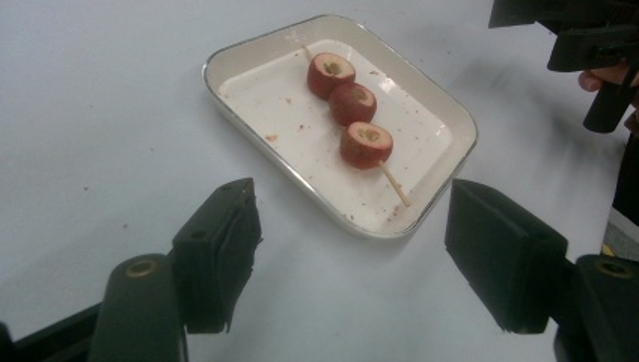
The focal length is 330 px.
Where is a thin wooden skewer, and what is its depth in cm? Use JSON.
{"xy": [382, 165], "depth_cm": 19.3}
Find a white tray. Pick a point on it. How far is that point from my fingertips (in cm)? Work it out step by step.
Where the fingertips would meet: pixel (347, 202), depth ≈ 11.4 cm
White tray: pixel (264, 100), depth ≈ 20.5 cm
Ahead = object depth - fingertip depth = 20.5 - 11.4 = 9.1 cm
Right of the fingertips ≈ -4.4 cm
Down from the fingertips ≈ -5.8 cm
Straight-line distance = sqrt(ahead^2 + right^2 + down^2) = sqrt(9.1^2 + (-4.4)^2 + (-5.8)^2) = 11.7 cm
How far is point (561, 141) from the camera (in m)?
0.303
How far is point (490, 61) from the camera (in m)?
0.344
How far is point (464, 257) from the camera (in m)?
0.089
